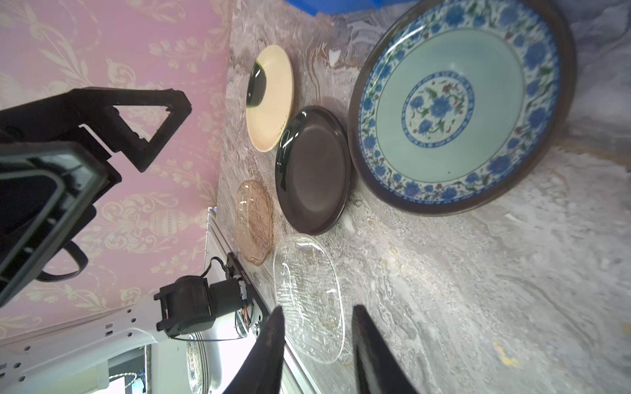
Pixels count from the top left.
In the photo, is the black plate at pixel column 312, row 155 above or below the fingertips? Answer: above
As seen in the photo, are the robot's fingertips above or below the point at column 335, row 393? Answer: above
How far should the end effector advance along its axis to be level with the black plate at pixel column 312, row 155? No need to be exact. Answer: 21 centimeters
